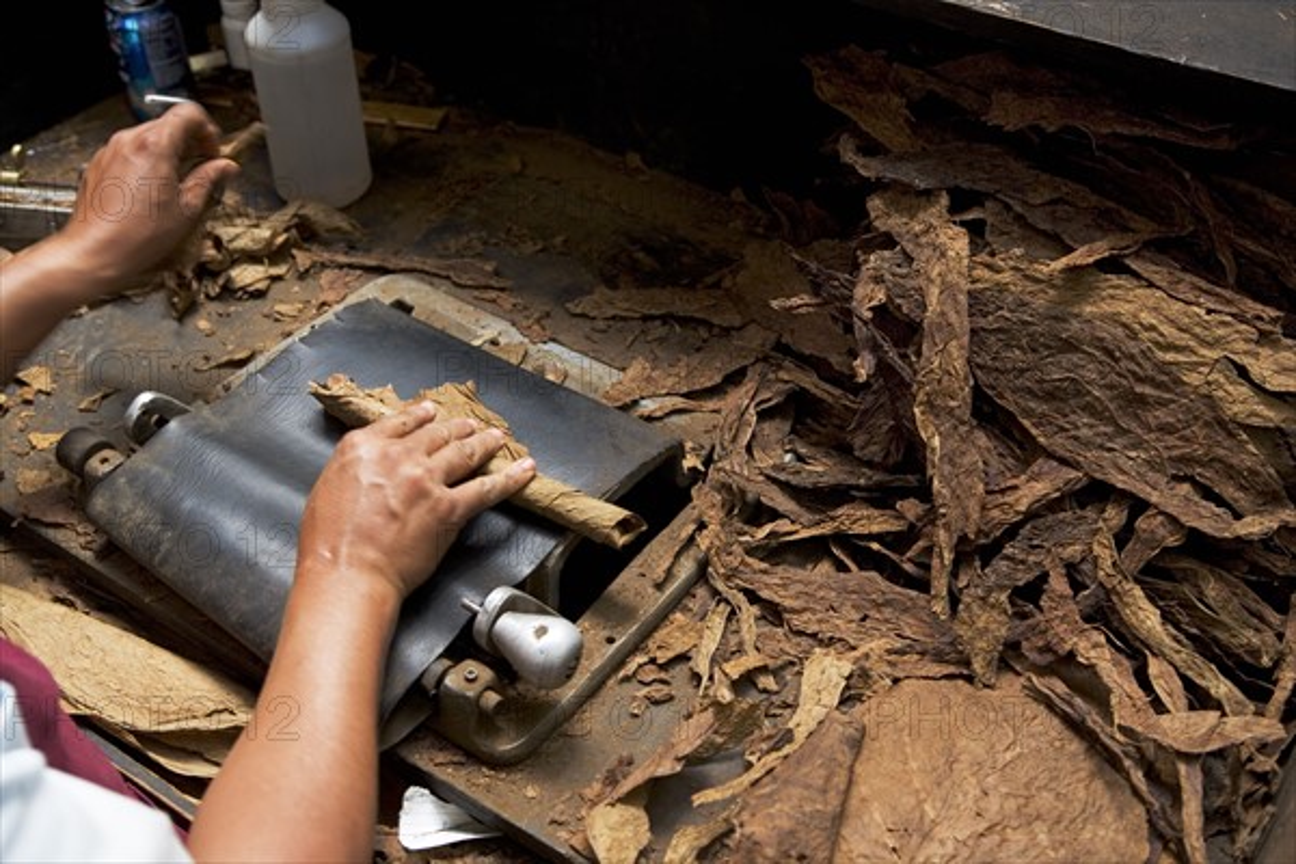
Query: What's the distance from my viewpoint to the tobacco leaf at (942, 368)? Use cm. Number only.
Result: 117.1
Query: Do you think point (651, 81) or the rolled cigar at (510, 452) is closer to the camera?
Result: rolled cigar at (510, 452)
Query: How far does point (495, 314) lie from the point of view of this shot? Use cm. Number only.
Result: 142.3
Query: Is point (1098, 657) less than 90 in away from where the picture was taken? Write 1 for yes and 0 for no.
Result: 1
